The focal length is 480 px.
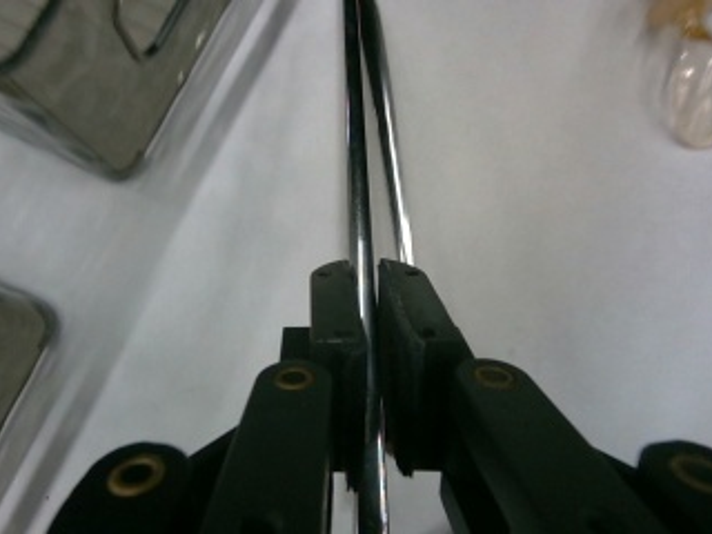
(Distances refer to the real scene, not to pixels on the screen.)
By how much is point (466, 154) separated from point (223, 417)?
0.13m

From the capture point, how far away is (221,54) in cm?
18.8

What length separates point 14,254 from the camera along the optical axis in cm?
17.0

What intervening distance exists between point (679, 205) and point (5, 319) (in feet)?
0.78

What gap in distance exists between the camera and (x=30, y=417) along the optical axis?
16.1cm

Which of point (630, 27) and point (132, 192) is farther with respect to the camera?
point (630, 27)

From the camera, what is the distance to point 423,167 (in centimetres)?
18.7

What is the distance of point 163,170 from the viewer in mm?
179

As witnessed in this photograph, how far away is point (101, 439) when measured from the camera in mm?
162

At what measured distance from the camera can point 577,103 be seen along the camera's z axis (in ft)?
0.64

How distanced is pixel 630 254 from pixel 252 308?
0.468 ft

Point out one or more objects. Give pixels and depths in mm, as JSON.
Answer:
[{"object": "metal chopstick", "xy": [357, 167], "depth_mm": 181}]

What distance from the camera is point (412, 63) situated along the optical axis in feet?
0.64

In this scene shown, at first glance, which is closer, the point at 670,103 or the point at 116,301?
the point at 116,301

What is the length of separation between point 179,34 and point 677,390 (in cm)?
21.8

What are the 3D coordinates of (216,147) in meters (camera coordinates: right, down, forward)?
(-0.054, -0.046, 0.182)

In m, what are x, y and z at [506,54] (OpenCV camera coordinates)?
(0.060, -0.085, 0.197)

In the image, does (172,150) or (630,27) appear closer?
(172,150)
